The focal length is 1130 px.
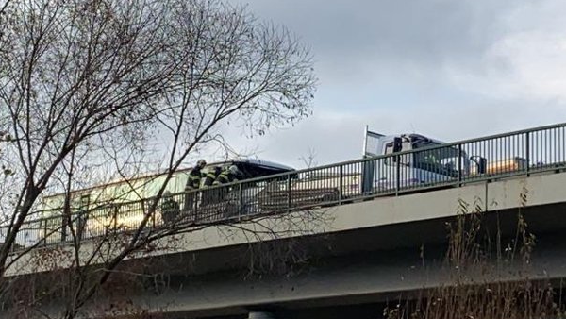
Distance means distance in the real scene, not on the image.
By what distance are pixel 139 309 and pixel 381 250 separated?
19.3 ft

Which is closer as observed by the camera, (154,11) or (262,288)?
(154,11)

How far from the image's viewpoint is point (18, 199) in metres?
16.9

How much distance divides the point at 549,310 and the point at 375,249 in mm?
12355

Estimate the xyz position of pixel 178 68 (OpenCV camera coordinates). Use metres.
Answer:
(-1.74, -1.52, 19.08)

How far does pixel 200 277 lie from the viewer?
29669mm

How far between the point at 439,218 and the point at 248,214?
162 inches

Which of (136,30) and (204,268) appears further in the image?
(204,268)

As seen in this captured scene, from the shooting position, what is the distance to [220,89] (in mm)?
19738

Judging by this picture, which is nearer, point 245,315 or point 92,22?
point 92,22

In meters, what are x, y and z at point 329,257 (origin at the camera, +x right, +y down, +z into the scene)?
(1.09, 2.28, 26.39)

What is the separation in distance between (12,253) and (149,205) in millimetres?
2829

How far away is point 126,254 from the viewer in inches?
746

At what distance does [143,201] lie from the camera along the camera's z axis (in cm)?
1922

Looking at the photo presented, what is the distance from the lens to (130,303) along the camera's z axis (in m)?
21.5

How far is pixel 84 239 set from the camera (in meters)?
20.5

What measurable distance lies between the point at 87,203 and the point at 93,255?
87cm

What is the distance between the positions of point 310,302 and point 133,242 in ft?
30.3

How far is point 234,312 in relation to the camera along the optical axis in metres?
31.0

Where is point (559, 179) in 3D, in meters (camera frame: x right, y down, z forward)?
(4.95, 0.36, 20.09)

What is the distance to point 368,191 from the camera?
2396cm

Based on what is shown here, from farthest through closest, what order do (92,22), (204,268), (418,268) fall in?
(204,268)
(418,268)
(92,22)

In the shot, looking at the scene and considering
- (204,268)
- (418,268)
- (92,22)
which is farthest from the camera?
(204,268)
